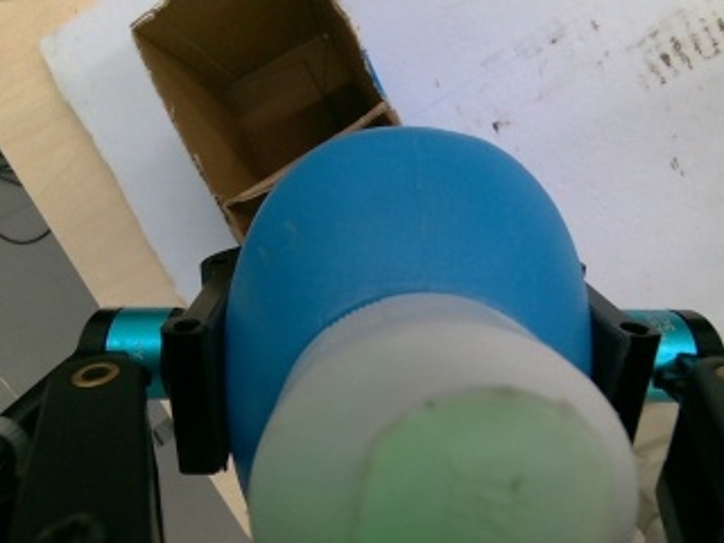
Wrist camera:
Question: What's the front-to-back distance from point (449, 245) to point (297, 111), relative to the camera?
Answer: ~12.5 inches

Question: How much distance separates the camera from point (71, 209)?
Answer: ~17.2 inches

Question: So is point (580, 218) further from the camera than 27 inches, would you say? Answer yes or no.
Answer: No

